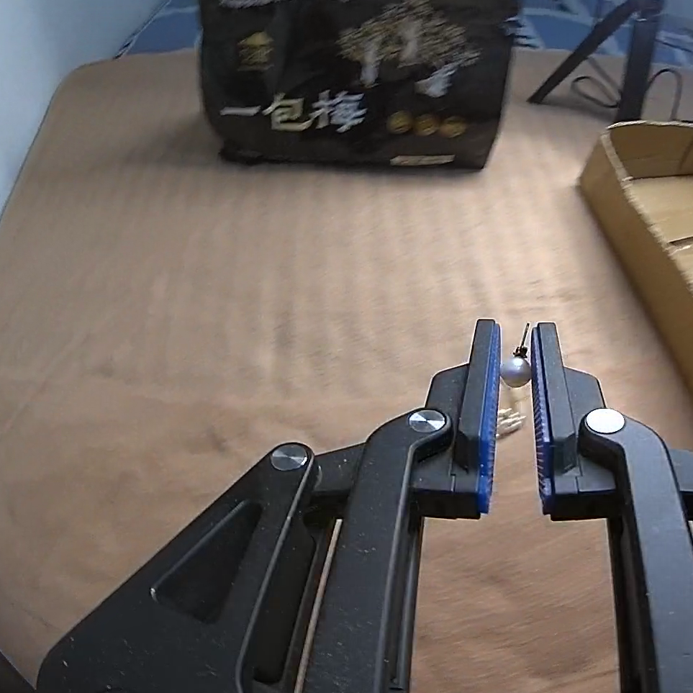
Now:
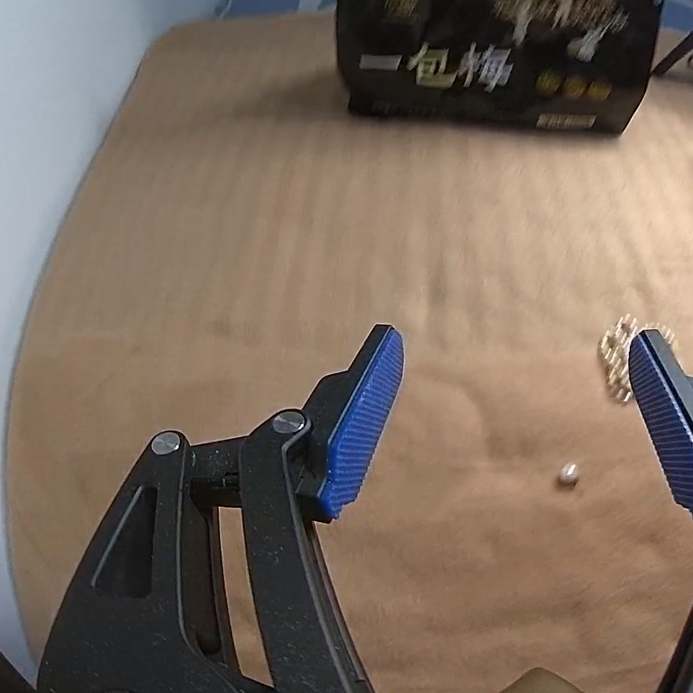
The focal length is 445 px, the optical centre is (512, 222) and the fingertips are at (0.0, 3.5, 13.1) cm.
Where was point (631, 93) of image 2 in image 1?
[486, 128]
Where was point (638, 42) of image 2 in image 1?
[491, 75]
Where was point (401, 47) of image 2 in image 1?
[258, 93]
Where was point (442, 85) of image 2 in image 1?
[298, 128]
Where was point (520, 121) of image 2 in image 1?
[374, 161]
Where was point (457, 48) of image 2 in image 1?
[310, 93]
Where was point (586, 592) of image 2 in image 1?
[430, 627]
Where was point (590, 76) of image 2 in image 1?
[442, 113]
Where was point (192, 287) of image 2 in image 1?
[83, 331]
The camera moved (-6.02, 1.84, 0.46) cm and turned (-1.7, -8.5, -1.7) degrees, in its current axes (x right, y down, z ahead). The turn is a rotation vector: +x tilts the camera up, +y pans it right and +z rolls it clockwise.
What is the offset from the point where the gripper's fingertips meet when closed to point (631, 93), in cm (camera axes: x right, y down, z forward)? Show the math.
In image 1: (486, 128)
Lens distortion: too large to triangulate
Depth by eye ≈ 32.5 cm
Right of the camera ≈ 9.2 cm
Down from the camera ≈ -10.0 cm
From the fingertips = (right, down, depth) - fingertips = (9.2, -10.0, 32.5) - (0.0, 3.5, 13.1) = (9.2, -13.5, 19.4) cm
Between the fingers? no
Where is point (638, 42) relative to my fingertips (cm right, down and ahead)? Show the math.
In image 1: (491, 75)
Lens distortion: too large to triangulate
Depth by eye ≈ 30.2 cm
Right of the camera ≈ 9.4 cm
Down from the camera ≈ -13.4 cm
From the fingertips = (right, down, depth) - fingertips = (9.4, -13.4, 30.2) - (0.0, 3.5, 13.1) = (9.4, -16.9, 17.1) cm
Between the fingers? no
